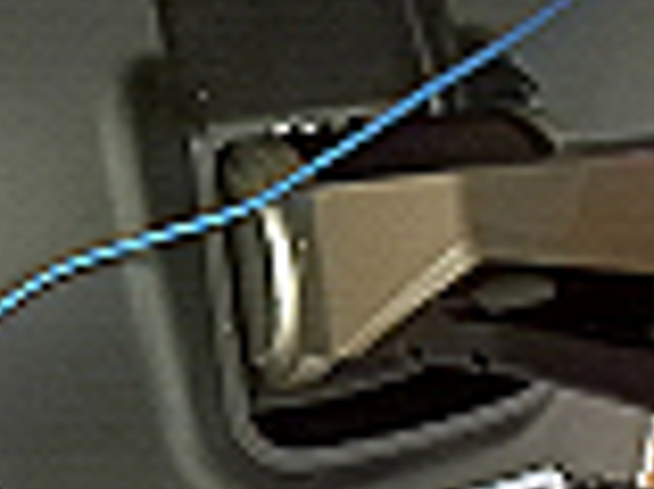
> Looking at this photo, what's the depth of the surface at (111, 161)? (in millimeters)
396
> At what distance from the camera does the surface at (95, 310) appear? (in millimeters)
390
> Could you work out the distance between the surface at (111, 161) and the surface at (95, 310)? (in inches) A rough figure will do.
3
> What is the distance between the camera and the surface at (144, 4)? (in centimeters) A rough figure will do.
41
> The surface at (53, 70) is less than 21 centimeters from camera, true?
No
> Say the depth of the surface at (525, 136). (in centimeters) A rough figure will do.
41
